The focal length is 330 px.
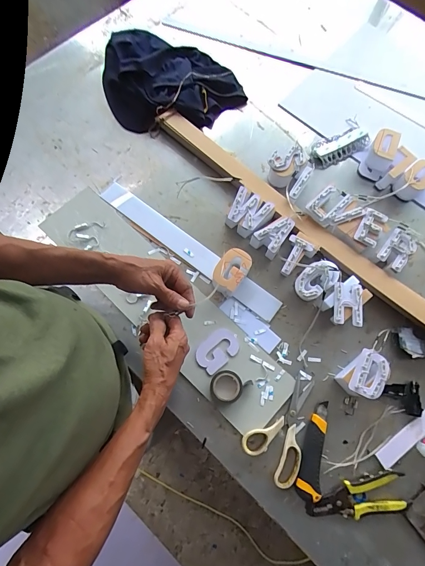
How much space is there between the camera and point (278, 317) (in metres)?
0.65

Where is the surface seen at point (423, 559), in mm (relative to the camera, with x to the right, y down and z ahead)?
(347, 456, 536)

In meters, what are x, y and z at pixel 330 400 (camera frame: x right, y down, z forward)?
(0.222, 0.221, 0.610)

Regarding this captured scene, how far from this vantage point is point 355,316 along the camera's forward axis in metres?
0.61

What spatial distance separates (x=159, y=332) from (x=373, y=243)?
46.8 centimetres

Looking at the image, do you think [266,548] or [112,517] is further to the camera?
[266,548]

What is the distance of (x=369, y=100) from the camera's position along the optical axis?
2.608 feet

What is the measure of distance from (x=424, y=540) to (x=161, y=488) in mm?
922

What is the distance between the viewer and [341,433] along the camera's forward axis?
592 mm

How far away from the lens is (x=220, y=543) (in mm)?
1169

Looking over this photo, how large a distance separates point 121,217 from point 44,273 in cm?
26.0

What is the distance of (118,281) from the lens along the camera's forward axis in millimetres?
504

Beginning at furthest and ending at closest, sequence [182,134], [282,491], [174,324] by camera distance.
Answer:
[182,134]
[282,491]
[174,324]

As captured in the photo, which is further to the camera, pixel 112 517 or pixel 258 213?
pixel 258 213

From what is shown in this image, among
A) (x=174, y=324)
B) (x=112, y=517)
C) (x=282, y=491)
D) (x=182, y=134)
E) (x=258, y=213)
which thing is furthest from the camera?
(x=182, y=134)

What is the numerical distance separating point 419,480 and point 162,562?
2.982 feet

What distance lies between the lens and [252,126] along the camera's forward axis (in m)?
0.79

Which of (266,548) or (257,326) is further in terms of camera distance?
(266,548)

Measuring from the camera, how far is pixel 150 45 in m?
0.79

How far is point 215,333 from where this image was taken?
63.4 centimetres

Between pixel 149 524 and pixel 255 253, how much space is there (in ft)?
3.56

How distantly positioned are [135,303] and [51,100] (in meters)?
0.57

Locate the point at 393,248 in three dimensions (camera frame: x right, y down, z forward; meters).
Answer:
(0.366, -0.070, 0.657)
